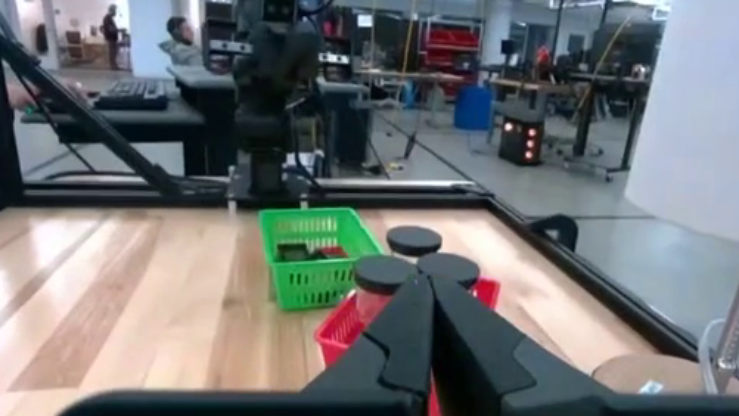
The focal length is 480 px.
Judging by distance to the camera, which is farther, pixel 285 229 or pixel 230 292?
pixel 285 229

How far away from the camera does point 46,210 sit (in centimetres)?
68.3

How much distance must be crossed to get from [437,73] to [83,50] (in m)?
3.015

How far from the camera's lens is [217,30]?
0.530 m

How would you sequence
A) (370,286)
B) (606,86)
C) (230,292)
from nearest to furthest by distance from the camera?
1. (370,286)
2. (230,292)
3. (606,86)

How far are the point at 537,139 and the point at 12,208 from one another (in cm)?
445.0

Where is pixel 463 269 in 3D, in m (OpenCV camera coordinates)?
(0.068, 0.044, 0.342)

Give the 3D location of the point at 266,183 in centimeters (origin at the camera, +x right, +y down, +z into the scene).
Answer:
(-15.7, -3.7, 74.0)

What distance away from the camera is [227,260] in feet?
1.859

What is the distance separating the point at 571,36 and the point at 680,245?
2.554 metres

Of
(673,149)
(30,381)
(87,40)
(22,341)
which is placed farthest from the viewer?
(87,40)

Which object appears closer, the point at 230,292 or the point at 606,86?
the point at 230,292

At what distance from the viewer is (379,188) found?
2.743ft

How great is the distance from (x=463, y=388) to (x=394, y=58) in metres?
4.539

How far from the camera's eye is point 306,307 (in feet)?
1.539

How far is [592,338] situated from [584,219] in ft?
10.424

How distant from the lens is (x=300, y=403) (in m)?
0.035

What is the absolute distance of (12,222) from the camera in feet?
2.082

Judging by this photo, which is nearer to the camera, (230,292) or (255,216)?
(230,292)

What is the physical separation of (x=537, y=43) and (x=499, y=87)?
56.6 centimetres

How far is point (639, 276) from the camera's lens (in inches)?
98.75

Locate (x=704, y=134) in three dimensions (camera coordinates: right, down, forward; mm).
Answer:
(165, -36, 230)

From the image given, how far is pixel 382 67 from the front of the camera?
4.387 meters
